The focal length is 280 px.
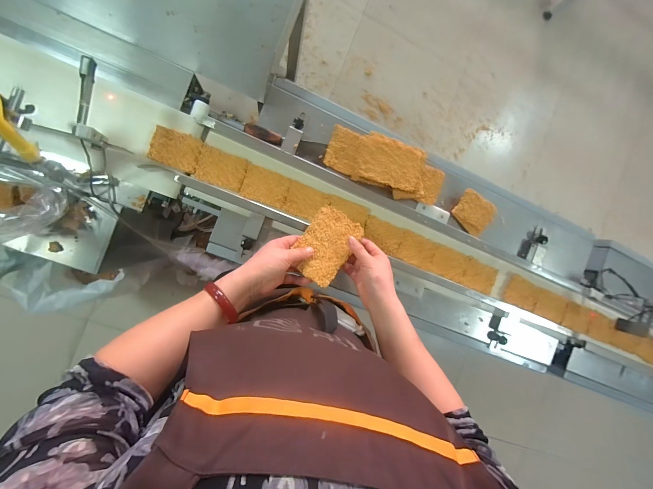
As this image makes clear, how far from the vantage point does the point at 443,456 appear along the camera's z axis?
0.679 feet

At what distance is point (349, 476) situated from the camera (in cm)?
17.6

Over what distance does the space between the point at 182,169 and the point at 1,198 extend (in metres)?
0.372

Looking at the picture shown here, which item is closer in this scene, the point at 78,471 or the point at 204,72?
the point at 78,471

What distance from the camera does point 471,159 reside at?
1.444 metres

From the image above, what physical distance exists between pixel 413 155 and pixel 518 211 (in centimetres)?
30.8

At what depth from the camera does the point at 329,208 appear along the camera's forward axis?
517mm

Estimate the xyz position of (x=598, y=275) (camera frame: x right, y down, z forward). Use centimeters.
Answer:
(72.3, 8.3, 74.4)

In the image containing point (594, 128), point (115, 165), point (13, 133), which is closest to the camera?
point (13, 133)

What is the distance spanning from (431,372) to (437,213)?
0.362 m

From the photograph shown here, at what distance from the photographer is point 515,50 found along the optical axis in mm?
1395

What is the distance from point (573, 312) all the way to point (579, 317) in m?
0.023

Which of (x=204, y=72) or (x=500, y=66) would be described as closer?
(x=204, y=72)

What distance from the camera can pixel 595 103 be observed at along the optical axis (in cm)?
134.0

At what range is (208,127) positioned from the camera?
541mm

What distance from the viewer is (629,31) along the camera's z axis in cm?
129.6

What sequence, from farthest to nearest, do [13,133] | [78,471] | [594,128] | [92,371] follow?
1. [594,128]
2. [13,133]
3. [92,371]
4. [78,471]

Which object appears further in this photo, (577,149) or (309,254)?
(577,149)

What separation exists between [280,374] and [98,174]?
52.4 centimetres

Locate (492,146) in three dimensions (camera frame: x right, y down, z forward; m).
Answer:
(0.849, -0.500, 1.434)

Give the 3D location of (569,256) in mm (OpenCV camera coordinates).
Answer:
(612, 29, 707)

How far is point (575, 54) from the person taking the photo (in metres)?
1.457

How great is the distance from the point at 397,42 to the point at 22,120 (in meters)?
1.422
